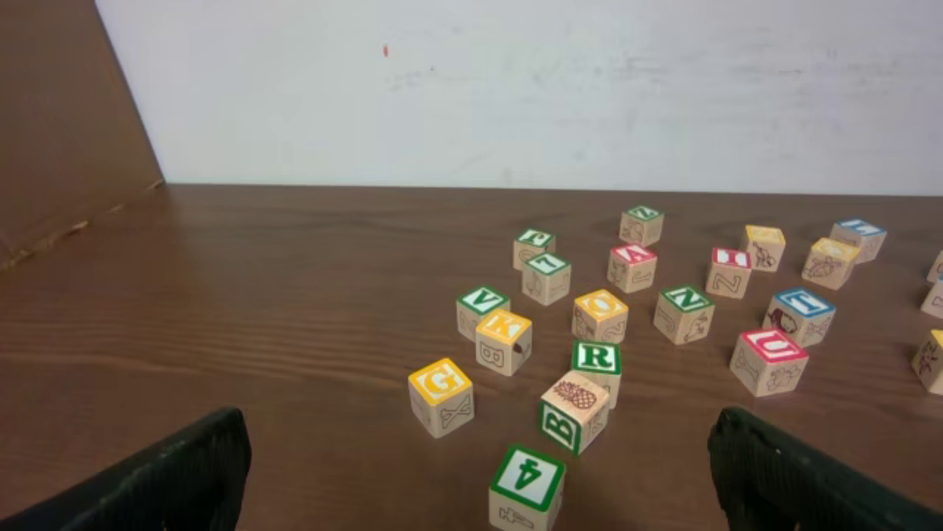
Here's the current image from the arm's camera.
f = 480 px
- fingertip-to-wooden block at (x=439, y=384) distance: 20.0 cm
